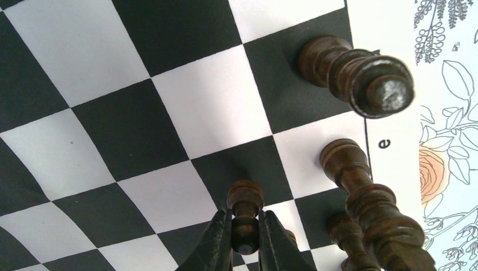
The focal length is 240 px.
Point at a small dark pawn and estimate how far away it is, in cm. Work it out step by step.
Pixel: (244, 194)
Edge pixels: (245, 180), (245, 254)
Apparent span = 254 - 180 = 74 px
Real span ≈ 3.0 cm
Depth = focal length × real span / apparent span = 240 × 3.0 / 74 = 9.7 cm
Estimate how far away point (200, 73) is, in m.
0.09
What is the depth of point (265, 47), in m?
0.09
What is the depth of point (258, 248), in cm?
8.5
